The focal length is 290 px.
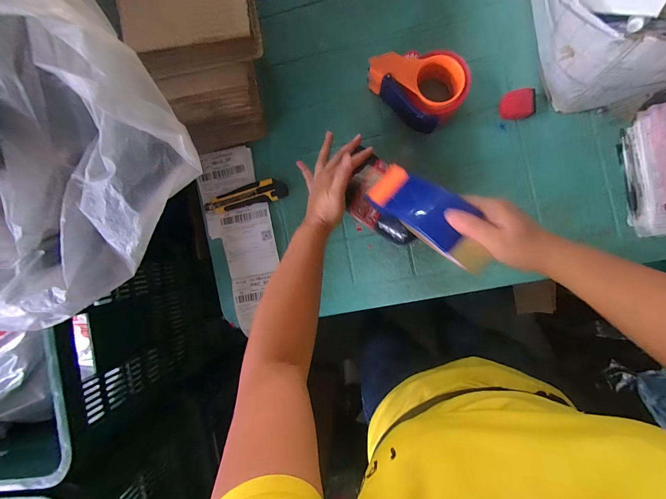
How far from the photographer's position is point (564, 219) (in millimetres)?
485

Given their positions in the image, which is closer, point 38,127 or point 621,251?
point 38,127

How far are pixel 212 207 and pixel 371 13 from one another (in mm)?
459

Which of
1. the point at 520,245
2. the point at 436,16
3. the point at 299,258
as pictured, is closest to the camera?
the point at 520,245

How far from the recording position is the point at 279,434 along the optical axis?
228 millimetres

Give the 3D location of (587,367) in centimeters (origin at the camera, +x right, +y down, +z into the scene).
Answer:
(94.7, 43.7, 106.7)

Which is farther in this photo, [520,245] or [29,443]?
[29,443]

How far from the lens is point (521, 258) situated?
294 mm

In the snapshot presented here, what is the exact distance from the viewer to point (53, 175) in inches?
13.70

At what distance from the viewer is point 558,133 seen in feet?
1.58

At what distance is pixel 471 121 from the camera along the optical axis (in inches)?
19.81

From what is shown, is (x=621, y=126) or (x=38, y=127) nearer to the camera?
(x=38, y=127)

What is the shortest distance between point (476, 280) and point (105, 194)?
1.791 ft

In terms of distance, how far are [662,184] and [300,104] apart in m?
0.61

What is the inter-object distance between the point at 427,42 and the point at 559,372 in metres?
1.27

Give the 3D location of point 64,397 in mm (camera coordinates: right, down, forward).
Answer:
(-385, 213, 412)

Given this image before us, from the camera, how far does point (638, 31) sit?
0.35 metres

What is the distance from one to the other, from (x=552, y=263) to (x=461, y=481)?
225 millimetres

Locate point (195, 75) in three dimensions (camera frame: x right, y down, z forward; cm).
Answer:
(-16.9, -21.4, 35.3)

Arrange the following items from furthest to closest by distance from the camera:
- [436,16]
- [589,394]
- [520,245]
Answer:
[589,394] → [436,16] → [520,245]

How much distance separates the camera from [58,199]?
1.156ft

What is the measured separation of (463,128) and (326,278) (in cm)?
36.1

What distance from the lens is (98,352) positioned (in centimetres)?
48.0
